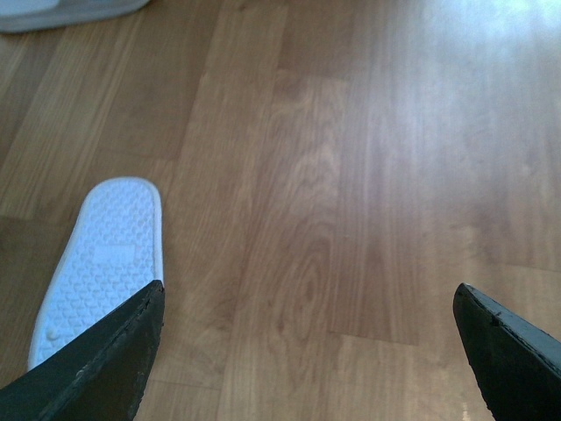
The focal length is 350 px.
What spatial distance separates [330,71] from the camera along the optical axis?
520 millimetres

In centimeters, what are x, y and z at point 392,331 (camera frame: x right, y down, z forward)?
(12.7, 13.3, 39.7)

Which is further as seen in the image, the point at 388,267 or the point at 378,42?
the point at 378,42

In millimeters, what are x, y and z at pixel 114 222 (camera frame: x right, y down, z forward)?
(-180, 8, 376)

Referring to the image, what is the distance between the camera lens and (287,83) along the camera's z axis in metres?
0.503

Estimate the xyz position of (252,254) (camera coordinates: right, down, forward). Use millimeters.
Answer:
(-34, 47, 411)

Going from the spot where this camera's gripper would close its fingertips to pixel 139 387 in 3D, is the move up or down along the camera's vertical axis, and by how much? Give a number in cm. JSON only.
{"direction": "down", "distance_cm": 2.0}

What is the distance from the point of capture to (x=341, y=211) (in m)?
0.442

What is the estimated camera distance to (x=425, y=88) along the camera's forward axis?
52.7 centimetres

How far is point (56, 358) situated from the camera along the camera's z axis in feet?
0.221

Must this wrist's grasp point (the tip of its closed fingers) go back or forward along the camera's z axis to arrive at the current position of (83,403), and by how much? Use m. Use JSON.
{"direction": "back", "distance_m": 0.036}

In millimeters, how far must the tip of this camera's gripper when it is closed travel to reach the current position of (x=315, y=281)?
314

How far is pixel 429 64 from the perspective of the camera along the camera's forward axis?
54.5 centimetres

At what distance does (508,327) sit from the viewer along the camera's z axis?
78 mm

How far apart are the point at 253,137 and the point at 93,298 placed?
269 millimetres

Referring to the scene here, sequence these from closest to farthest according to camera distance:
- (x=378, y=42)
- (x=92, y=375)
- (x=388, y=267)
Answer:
(x=92, y=375), (x=388, y=267), (x=378, y=42)

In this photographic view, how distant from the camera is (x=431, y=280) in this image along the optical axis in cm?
42.2

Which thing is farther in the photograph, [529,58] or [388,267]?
[529,58]

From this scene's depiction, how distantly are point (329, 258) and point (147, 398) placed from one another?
244 millimetres

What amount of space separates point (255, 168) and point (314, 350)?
0.230 m

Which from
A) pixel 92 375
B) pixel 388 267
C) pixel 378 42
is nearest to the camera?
pixel 92 375

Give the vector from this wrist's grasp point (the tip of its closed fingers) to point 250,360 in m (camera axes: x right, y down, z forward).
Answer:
(-0.040, 0.134, 0.271)

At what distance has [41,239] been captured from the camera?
1.300ft

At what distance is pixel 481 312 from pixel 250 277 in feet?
1.082

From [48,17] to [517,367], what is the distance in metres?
0.639

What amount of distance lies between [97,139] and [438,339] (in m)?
0.482

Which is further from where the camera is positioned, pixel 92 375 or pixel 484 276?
pixel 484 276
